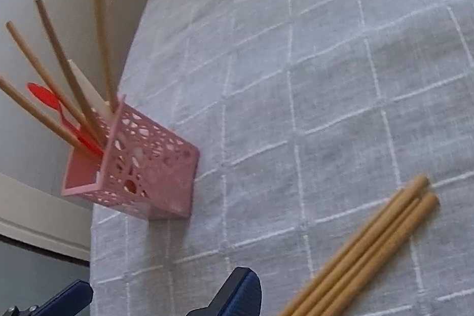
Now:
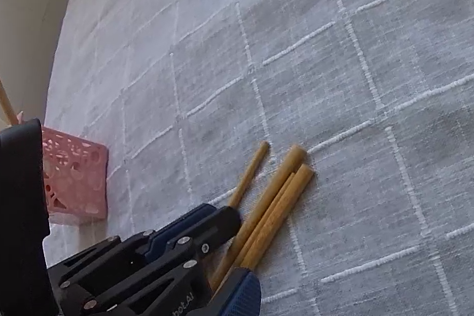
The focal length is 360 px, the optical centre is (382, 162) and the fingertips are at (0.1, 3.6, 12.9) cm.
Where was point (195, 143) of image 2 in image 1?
[313, 161]
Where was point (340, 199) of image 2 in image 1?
[463, 229]
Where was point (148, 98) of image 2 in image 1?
[257, 109]
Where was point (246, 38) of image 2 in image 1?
[375, 72]
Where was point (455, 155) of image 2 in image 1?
out of view
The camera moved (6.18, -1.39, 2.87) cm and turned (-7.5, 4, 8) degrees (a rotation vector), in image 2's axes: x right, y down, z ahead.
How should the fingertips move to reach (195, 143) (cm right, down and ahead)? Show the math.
In image 1: (313, 161)
Lens distortion: too large to triangulate
Depth ≈ 22.9 cm
Right of the camera ≈ -13.2 cm
Down from the camera ≈ -1.3 cm
Offset = (right, down, depth) - fingertips = (-13.2, -1.3, 22.9) - (0.1, 3.6, 12.9) = (-13.3, -4.9, 10.0) cm
Between the fingers? no
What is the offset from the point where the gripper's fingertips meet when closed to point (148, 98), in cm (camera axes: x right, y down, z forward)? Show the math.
In image 1: (257, 109)
Lens distortion: too large to triangulate
Depth ≈ 25.8 cm
Right of the camera ≈ -20.1 cm
Down from the camera ≈ -5.5 cm
Offset = (right, down, depth) - fingertips = (-20.1, -5.5, 25.8) - (0.1, 3.6, 12.9) = (-20.2, -9.1, 12.9) cm
Between the fingers? no
